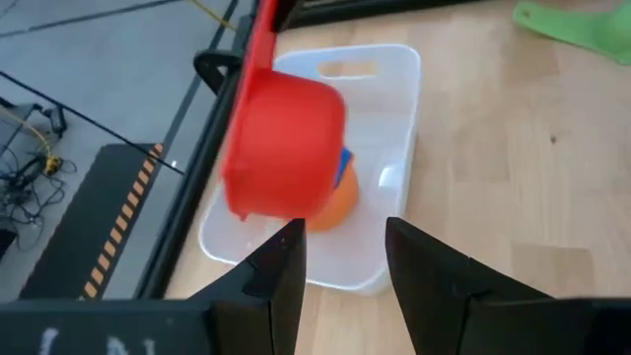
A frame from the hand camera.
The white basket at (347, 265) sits 7 inches from the gripper's fingertips.
